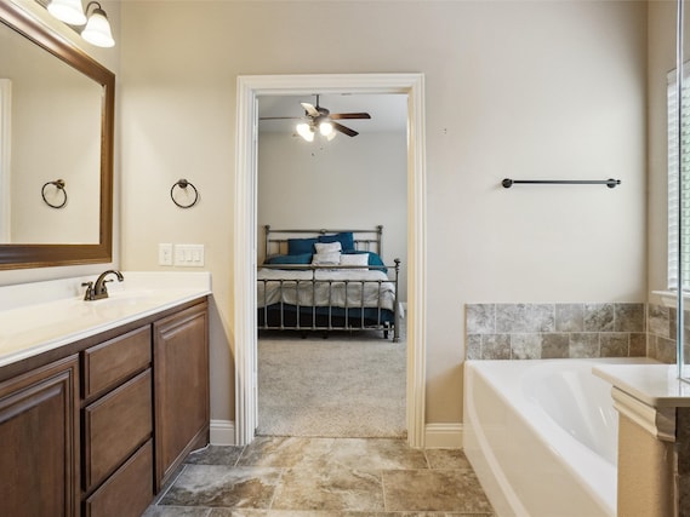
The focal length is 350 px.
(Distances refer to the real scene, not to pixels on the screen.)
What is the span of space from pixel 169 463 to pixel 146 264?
1.06 meters

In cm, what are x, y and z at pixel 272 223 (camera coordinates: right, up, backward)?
(-125, 60, -590)

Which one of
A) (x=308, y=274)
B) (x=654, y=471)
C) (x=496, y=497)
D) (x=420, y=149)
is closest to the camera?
(x=654, y=471)

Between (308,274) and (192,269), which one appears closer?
(192,269)

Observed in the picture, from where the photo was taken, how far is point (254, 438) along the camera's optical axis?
79.1 inches

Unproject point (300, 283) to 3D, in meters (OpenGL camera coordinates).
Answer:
(-0.53, -0.30, -4.04)

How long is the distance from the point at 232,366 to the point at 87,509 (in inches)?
37.6

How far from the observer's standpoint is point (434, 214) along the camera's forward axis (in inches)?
76.8

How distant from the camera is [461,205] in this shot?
6.41 feet

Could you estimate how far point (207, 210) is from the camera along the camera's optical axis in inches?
77.6

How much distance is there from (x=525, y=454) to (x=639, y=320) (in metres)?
1.27

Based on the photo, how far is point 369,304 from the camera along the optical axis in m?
4.00

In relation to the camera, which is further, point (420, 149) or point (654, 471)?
point (420, 149)

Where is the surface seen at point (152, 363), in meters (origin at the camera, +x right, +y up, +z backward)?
(-0.80, -0.44, -1.42)

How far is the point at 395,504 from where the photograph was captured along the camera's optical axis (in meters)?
1.52

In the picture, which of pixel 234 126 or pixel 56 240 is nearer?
pixel 56 240

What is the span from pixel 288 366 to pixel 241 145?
6.89ft

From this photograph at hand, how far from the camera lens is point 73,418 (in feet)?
3.27

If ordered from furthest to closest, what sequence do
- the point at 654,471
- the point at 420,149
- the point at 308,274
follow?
the point at 308,274 → the point at 420,149 → the point at 654,471

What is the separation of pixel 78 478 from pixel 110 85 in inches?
75.2

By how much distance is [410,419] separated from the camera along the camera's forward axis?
6.46ft

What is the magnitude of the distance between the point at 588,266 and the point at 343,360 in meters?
2.23

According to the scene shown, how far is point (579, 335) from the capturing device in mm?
1968
